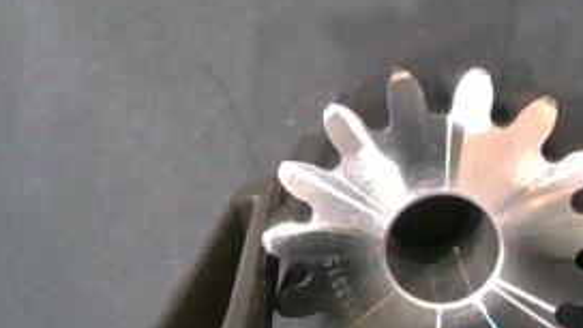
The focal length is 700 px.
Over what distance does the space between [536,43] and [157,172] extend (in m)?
0.076

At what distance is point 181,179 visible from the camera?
141 mm

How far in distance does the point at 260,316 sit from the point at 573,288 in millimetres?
46

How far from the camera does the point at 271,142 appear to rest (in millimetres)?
135

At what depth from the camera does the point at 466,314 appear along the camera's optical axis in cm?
10.0

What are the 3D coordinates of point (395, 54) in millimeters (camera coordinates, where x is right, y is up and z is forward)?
(19, 20, 126)

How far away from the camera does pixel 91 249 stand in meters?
0.149

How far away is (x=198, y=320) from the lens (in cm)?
9.1

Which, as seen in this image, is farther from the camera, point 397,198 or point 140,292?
point 140,292

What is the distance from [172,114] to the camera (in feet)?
0.456

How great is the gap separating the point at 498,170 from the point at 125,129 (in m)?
0.077

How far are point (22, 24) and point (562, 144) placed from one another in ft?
0.346

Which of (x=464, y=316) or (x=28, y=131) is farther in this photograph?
(x=28, y=131)

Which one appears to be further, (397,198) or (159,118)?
(159,118)

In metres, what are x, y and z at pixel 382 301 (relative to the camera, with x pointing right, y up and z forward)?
(0.014, -0.020, 0.102)

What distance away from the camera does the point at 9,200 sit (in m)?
0.151

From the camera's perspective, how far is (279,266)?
0.381 ft

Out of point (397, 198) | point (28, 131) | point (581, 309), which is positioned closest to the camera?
point (397, 198)

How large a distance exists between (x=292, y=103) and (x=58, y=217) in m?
0.056

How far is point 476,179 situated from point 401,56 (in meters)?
0.036

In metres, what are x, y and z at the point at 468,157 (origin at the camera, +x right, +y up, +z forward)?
(0.026, 0.001, 0.098)

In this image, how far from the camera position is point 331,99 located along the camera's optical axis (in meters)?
0.130

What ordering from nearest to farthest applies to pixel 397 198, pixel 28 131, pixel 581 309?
pixel 397 198, pixel 581 309, pixel 28 131
